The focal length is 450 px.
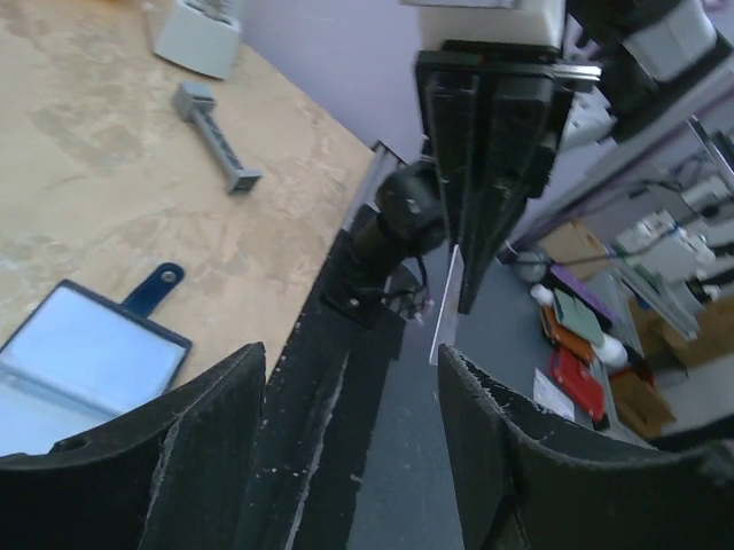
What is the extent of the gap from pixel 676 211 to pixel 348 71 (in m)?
0.593

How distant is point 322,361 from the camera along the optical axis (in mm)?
438

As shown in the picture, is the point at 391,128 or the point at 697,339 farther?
the point at 697,339

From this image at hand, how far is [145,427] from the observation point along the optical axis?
0.079 meters

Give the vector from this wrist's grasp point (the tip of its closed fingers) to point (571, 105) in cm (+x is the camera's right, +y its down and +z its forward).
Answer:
(10.1, -10.6, 6.0)

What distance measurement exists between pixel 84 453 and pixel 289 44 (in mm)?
730

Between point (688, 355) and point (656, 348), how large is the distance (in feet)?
0.636

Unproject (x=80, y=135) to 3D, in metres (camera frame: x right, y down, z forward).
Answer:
(-0.269, -0.131, 0.404)

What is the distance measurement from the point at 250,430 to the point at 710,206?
0.838m

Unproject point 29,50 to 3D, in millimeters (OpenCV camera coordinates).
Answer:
(-326, -215, 419)

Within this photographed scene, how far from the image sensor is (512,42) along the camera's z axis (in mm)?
190

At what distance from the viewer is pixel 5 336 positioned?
0.942 ft

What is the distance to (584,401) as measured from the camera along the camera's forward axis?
0.696 metres

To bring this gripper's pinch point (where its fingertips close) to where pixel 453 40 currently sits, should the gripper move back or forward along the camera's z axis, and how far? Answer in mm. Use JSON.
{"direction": "forward", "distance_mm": 50}

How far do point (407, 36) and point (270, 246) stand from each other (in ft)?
1.297

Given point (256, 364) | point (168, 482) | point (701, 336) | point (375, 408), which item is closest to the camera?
point (168, 482)

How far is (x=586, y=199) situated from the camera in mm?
735

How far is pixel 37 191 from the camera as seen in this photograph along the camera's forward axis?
351 mm

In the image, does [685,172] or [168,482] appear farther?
[685,172]

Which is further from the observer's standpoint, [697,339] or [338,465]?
[697,339]

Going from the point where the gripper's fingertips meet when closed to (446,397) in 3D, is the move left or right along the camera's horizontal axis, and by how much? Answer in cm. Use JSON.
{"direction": "right", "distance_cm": 2.9}

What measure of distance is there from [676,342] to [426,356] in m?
2.551

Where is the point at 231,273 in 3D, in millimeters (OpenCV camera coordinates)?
(-138, -5, 430)

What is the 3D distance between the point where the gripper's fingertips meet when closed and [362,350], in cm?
33.4

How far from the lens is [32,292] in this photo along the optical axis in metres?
0.311

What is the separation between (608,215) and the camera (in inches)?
33.66

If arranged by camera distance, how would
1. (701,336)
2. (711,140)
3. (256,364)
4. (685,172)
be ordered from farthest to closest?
1. (701,336)
2. (685,172)
3. (711,140)
4. (256,364)
